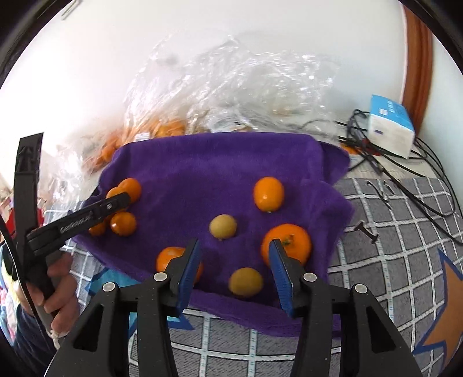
- Estimate the yellow-brown fruit at (222, 226)'s real width, not how big it looks in the image. In mm, please. Answer in a sentence.
- I'd estimate 28 mm.
- Is the large orange at (289, 240) or is the purple towel at (202, 168) the farther one from the camera? Answer in a sentence.
- The purple towel, it's more distant.
- Camera-to-yellow-brown fruit at (222, 226) range? In mm, please. Answer in a sentence.
- The camera is 166 mm from the yellow-brown fruit at (222, 226).
